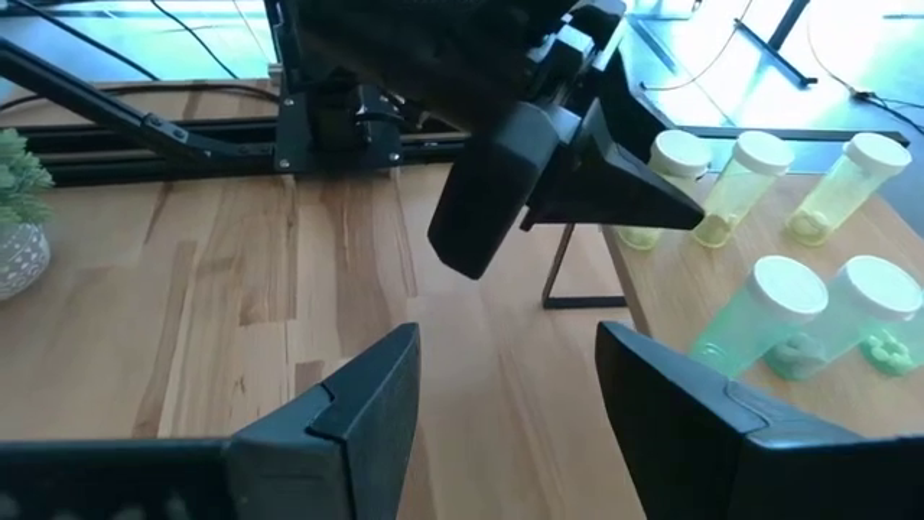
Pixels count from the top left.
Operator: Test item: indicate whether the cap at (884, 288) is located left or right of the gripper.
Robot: Right
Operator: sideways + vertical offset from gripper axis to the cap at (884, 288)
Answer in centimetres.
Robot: Right: 15.8 centimetres and down: 2.1 centimetres
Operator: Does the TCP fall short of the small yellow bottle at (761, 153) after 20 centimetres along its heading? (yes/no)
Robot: No
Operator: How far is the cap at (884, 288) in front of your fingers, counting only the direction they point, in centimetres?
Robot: 7.8 centimetres
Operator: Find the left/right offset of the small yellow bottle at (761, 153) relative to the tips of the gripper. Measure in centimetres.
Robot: Right: 13.0 centimetres
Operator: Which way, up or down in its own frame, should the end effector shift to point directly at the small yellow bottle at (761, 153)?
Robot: Up
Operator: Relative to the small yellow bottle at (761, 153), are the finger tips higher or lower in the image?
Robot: Lower
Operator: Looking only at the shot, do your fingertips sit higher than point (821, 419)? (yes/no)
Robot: Yes
